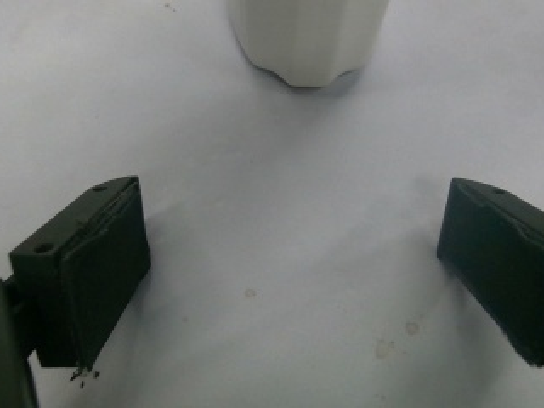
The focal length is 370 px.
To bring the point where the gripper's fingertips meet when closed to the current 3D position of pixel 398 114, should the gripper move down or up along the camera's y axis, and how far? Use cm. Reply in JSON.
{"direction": "up", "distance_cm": 3.2}

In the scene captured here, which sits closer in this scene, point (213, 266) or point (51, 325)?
point (51, 325)

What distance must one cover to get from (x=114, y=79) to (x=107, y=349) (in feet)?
0.287

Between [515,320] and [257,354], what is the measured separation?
5.7cm

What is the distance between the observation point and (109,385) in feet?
0.291

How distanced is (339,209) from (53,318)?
75 mm

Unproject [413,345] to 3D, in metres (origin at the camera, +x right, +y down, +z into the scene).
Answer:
(0.036, 0.036, 0.094)

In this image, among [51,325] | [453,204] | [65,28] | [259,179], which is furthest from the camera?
[65,28]

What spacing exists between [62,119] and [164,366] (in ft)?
0.276

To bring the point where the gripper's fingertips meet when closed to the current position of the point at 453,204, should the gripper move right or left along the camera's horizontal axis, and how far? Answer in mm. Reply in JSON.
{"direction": "right", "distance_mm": 34}

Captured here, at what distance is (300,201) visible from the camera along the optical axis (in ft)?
0.359

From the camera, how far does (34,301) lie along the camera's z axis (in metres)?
0.061

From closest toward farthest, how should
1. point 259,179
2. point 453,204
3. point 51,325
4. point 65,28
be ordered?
1. point 51,325
2. point 453,204
3. point 259,179
4. point 65,28

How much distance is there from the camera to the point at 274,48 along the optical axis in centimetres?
11.7

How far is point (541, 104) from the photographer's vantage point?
12.6cm

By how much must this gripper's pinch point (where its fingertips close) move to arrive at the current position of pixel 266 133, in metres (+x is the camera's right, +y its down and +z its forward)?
(-0.011, -0.025, 0.007)

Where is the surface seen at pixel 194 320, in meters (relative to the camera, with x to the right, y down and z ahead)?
(-0.020, 0.030, 0.095)

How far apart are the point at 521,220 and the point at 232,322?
6.9cm

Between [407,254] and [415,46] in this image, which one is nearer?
[407,254]

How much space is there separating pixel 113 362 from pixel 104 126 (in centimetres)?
7.2

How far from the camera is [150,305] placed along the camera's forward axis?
0.096 m

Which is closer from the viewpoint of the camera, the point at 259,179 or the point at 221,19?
the point at 259,179

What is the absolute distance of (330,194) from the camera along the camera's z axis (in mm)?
110

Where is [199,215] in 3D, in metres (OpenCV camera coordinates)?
(-0.021, 0.003, 0.107)

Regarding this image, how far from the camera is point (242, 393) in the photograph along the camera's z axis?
0.089 meters

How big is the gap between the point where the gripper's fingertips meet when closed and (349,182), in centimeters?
1.6

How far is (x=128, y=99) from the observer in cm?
12.3
